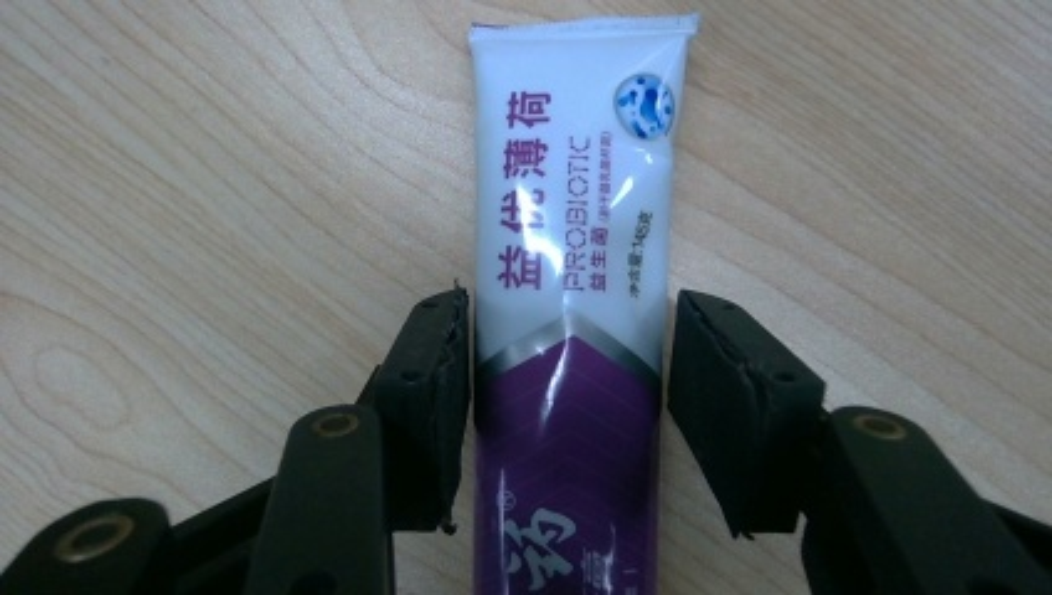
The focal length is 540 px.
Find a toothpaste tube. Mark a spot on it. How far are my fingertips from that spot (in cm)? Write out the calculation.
Where the fingertips would meet: pixel (567, 328), depth ≈ 11.2 cm
Toothpaste tube: pixel (579, 80), depth ≈ 10.1 cm
Forward = object depth - fingertip depth = 10.1 - 11.2 = -1.1 cm
Right of the fingertips ≈ 0.1 cm
Down from the fingertips ≈ -4.7 cm
Distance = sqrt(forward^2 + right^2 + down^2) = sqrt((-1.1)^2 + 0.1^2 + (-4.7)^2) = 4.8 cm
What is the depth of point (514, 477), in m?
0.080
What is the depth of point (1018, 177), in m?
0.113
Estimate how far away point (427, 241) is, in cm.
11.6
